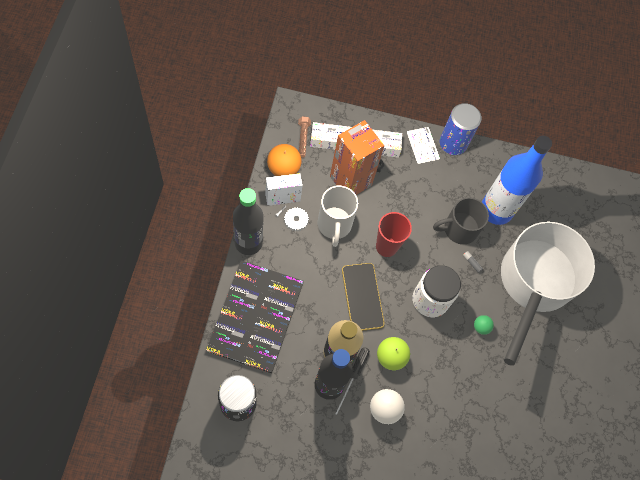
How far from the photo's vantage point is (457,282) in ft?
4.97

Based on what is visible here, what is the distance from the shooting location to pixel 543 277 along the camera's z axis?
1653 millimetres

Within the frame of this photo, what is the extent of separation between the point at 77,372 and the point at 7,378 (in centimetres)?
48.3

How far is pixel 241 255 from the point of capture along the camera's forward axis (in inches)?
63.87

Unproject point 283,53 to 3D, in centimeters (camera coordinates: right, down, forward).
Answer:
(-12.8, -65.4, 269.2)

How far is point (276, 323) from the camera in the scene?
5.110 feet

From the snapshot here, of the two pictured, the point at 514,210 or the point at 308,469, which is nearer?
the point at 308,469

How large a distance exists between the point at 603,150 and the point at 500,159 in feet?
3.47

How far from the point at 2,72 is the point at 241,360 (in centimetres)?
160.4

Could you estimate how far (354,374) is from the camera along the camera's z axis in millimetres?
1527

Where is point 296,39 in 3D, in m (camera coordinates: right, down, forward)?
(-0.083, -0.710, 2.718)

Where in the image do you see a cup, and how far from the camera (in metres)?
[393,231], 1.632 metres

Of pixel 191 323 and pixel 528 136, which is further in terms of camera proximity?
pixel 528 136

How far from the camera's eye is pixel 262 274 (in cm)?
159.5

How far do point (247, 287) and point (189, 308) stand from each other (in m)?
0.79

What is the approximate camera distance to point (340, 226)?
1.59 metres

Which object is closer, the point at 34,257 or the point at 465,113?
the point at 34,257

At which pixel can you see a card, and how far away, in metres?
(423,145), 1.756 metres

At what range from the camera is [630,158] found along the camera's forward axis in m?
2.64
